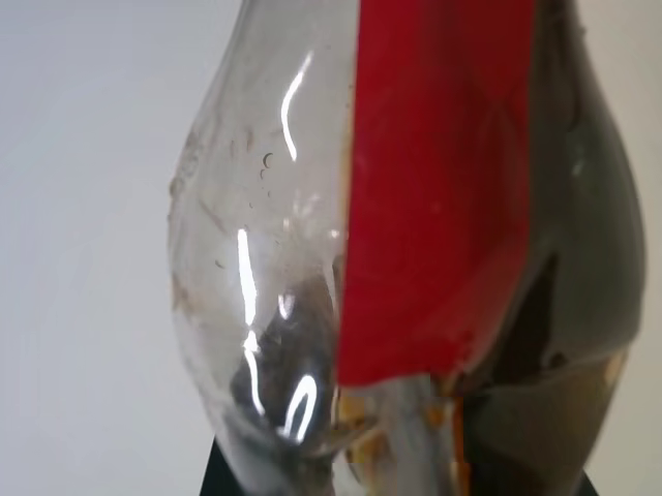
Give an estimate of the distance between pixel column 473, row 221 and pixel column 388, row 246. In centimetres, please.
They're about 3.5 cm apart.
In this picture, how far from the camera is pixel column 473, row 221? In centimetres, please.
Roughly 15.2 cm.
Is the gap between the camera and pixel column 388, row 246 smaller than 10 cm?
No
Pixel column 358, row 333 — depth? In centimetres, please.
That's 12.9 cm.
is pixel column 356, row 313 behind pixel column 390, row 411 depth-wise
Yes
Is it pixel column 362, row 396 or pixel column 425, row 256 that's farther from the camera?
The more distant is pixel column 425, row 256.
